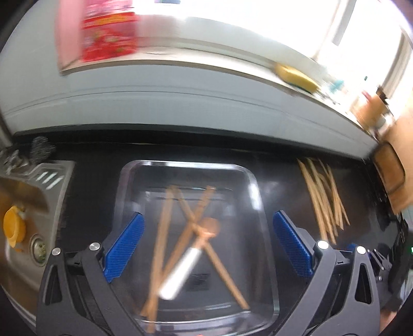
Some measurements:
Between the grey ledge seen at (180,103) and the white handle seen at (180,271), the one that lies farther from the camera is the grey ledge.
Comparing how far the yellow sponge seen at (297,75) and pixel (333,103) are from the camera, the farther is pixel (333,103).
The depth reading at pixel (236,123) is 31 cm.
